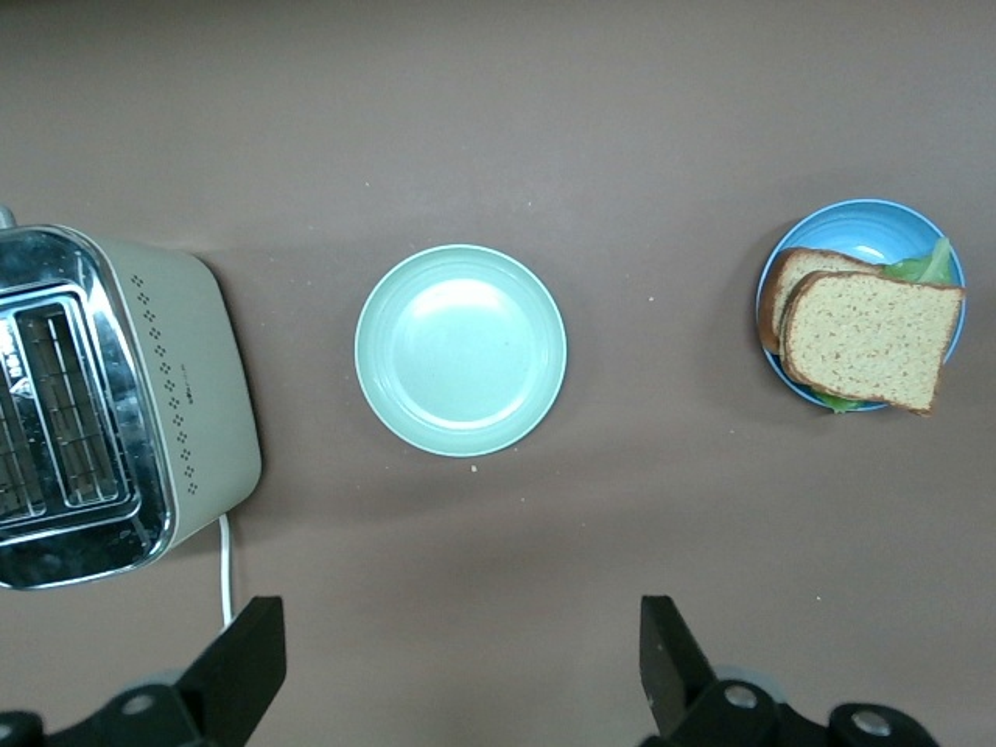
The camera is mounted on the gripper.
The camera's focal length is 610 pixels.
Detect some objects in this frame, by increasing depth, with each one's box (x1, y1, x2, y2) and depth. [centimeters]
- white toaster: [0, 207, 261, 588], 41.0 cm
- sandwich: [758, 240, 965, 414], 52.3 cm
- blue plate: [755, 199, 966, 406], 57.4 cm
- mint green plate: [355, 244, 566, 458], 58.1 cm

